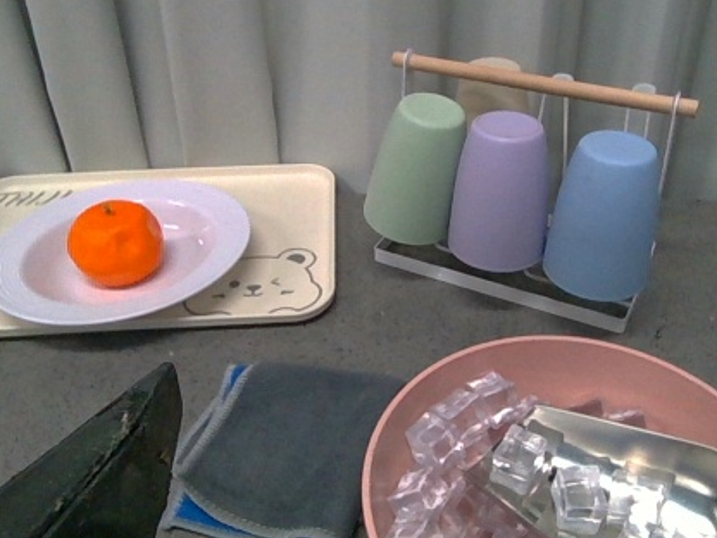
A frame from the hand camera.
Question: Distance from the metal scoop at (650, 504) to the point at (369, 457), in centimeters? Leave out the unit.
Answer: 13.1

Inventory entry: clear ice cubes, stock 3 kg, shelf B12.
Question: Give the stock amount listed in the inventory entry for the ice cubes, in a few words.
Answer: 3 kg

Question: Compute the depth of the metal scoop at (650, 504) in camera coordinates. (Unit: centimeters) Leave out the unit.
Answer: 31.4

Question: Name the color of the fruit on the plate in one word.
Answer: Orange

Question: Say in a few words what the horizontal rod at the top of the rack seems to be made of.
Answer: Light-colored wood

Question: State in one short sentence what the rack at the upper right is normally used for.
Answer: It is used for holding and drying cups.

